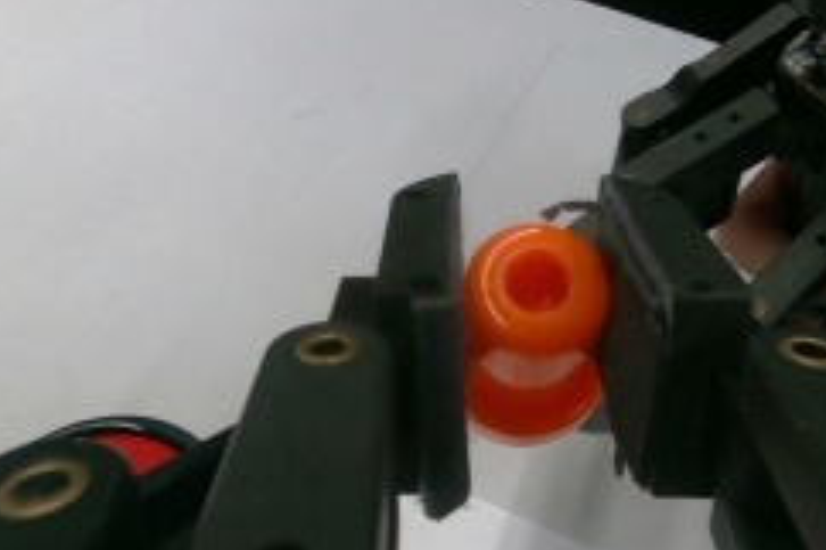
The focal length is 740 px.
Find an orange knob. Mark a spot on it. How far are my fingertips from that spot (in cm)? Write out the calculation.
Where the fingertips would meet: at (510, 279), depth ≈ 10.8 cm
Orange knob: at (534, 285), depth ≈ 10.2 cm
Forward = object depth - fingertip depth = 10.2 - 10.8 = -0.6 cm
Right of the fingertips ≈ 0.3 cm
Down from the fingertips ≈ 0.1 cm
Total distance = sqrt(forward^2 + right^2 + down^2) = sqrt((-0.6)^2 + 0.3^2 + 0.1^2) = 0.7 cm
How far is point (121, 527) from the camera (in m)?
0.06
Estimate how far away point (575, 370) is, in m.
0.10
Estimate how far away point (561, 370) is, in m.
0.10
